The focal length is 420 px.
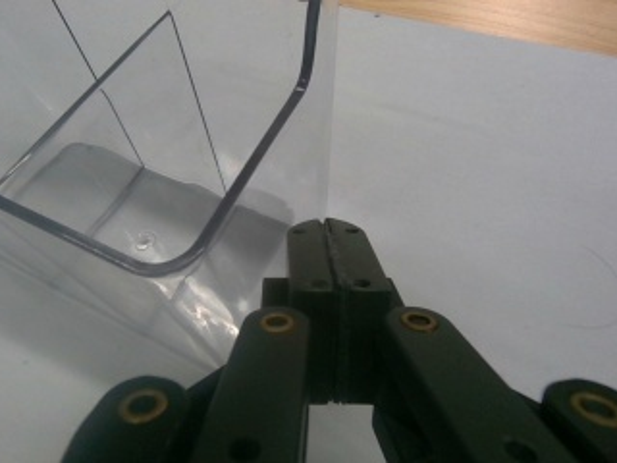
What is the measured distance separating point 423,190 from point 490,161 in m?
0.032

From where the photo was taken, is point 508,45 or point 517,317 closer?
point 517,317

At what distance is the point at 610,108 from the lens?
18.7cm

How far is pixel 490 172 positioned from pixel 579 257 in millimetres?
44

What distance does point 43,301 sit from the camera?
0.477 feet

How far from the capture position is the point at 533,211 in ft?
0.531

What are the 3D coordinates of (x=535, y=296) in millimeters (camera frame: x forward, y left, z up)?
(145, -76, -22)

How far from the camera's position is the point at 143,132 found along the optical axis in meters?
0.186

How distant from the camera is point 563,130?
0.182 metres

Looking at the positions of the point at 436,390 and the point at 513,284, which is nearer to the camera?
the point at 436,390

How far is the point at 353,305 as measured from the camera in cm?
7.9

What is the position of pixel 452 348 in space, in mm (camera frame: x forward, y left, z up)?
(66, -22, -18)

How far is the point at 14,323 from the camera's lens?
0.464ft

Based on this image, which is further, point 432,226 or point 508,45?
point 508,45

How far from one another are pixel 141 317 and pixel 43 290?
0.047 metres

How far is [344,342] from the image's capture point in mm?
79

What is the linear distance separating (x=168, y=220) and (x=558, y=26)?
0.246 meters

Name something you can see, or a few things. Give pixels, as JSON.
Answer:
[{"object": "empty clear divided box", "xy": [116, 164]}]
